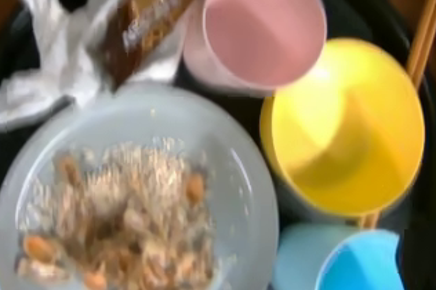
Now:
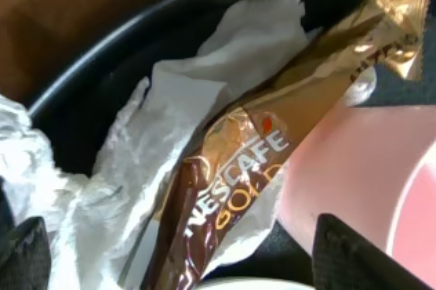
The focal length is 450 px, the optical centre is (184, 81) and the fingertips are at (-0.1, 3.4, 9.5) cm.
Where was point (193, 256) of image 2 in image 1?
[130, 56]
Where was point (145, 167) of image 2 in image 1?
[103, 4]
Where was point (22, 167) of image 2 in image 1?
[42, 0]
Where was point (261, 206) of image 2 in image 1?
[171, 43]
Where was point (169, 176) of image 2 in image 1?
[114, 5]
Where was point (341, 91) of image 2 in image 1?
out of view
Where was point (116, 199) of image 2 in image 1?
[88, 18]
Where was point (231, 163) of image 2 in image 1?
[150, 8]
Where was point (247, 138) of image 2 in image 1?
out of view
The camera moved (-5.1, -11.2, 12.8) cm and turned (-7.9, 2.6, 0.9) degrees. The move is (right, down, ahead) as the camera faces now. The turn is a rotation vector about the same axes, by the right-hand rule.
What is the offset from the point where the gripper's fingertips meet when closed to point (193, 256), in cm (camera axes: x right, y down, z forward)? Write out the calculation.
Match in image 1: (130, 56)
Lens distortion: small
With the camera's turn undone = (130, 56) rotated by (7.9, -2.6, -0.9) degrees = (107, -6)
Parallax in y = -6 - 256 = -262 px
Pixels from centre = -6 - 81 = -87 px
Depth = (focal length · move down - pixels from centre · move ahead) / parallax = (450 · (-11.2) - (-87) · 12.8) / (-262) = (-5040 - (-1113.6)) / (-262) = -3926.4 / (-262) = 15.0 cm
Right of the camera = (x - centre x) · depth / focal length = (193 - 184) · 15.0 / 450 = 0.3 cm
Down from the camera = (y - centre y) · depth / focal length = (256 - 81) · 15.0 / 450 = 5.8 cm
From the fingertips = (right, down, depth) - fingertips = (0.3, 5.8, 15.0) - (-0.1, 3.4, 9.5) = (0.4, 2.4, 5.5) cm
Would the fingertips close on that exact spot? no
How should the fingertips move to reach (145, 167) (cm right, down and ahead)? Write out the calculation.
Match in image 1: (103, 4)
Lens distortion: small
With the camera's turn undone = (103, 4) rotated by (7.9, -2.6, -0.9) degrees = (77, -61)
Parallax in y = -61 - 167 = -228 px
Pixels from centre = -61 - 81 = -142 px
Depth = (focal length · move down - pixels from centre · move ahead) / parallax = (450 · (-11.2) - (-142) · 12.8) / (-228) = (-5040 - (-1817.6)) / (-228) = -3222.4 / (-228) = 14.1 cm
Right of the camera = (x - centre x) · depth / focal length = (145 - 184) · 14.1 / 450 = -1.2 cm
Down from the camera = (y - centre y) · depth / focal length = (167 - 81) · 14.1 / 450 = 2.7 cm
From the fingertips = (right, down, depth) - fingertips = (-1.2, 2.7, 14.1) - (-0.1, 3.4, 9.5) = (-1.1, -0.7, 4.6) cm
Would the fingertips close on that exact spot? no
